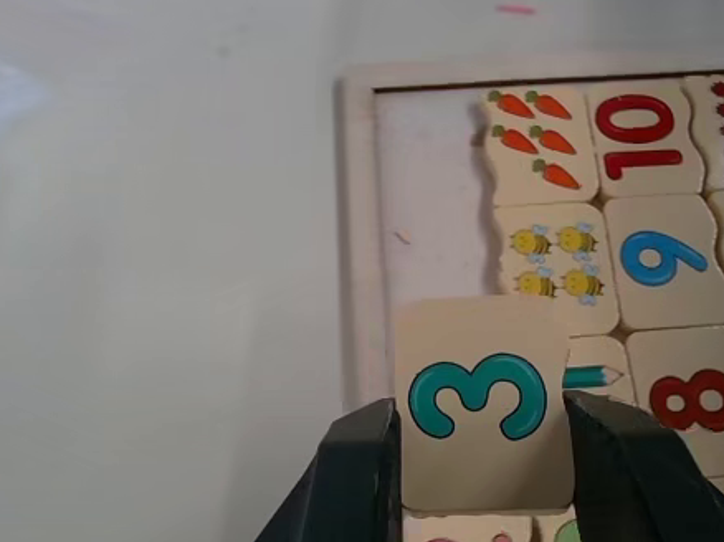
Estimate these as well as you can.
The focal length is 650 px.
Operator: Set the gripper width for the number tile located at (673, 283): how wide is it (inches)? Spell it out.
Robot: One inch.
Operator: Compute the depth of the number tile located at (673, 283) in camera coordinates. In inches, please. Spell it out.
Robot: Six inches.
